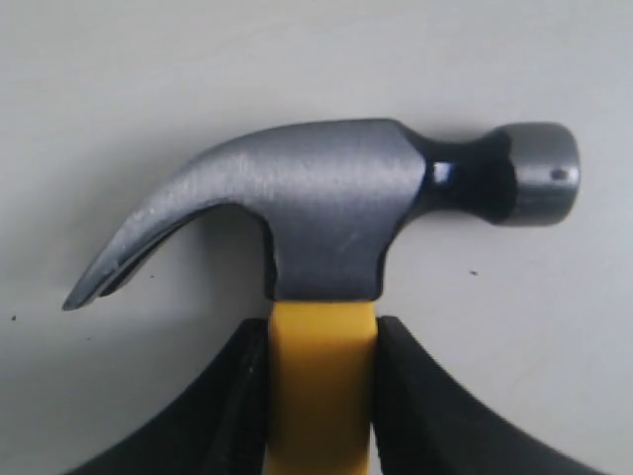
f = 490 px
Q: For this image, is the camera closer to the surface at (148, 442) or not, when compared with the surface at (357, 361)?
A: Yes.
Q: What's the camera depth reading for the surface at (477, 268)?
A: 12.8 centimetres.
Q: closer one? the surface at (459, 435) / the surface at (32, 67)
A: The surface at (459, 435).
